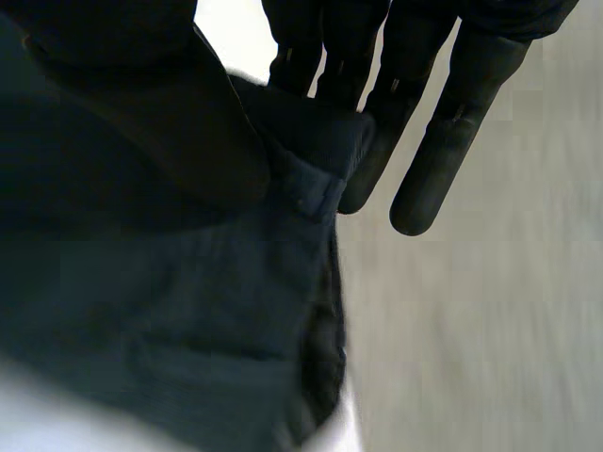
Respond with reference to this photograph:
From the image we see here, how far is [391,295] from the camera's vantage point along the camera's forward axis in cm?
60.0

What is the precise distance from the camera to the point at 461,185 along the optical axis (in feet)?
1.880

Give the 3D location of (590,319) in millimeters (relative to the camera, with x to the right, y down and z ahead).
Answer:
(389, 129, 490)

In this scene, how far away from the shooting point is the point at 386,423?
581mm

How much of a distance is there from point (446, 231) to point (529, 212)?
0.117 meters

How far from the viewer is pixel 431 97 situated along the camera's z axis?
60.2 centimetres

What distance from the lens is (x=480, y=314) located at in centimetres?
54.4

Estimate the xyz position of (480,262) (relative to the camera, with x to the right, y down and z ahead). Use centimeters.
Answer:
(27.1, 5.9, 55.1)

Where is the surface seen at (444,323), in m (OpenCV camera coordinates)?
(0.222, 0.153, 0.563)

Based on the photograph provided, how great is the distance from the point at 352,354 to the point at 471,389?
18.2 cm

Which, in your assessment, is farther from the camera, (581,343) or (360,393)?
(360,393)

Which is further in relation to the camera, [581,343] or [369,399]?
[369,399]

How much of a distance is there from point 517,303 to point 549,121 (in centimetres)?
26.8

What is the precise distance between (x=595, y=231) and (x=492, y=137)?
188mm

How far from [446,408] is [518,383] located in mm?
108

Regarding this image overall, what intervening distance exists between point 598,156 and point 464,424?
16.64 inches

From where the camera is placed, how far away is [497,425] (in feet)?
1.709

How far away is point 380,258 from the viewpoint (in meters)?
0.613

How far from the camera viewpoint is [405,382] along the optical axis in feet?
1.891

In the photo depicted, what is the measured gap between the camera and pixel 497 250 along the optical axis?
0.543 metres
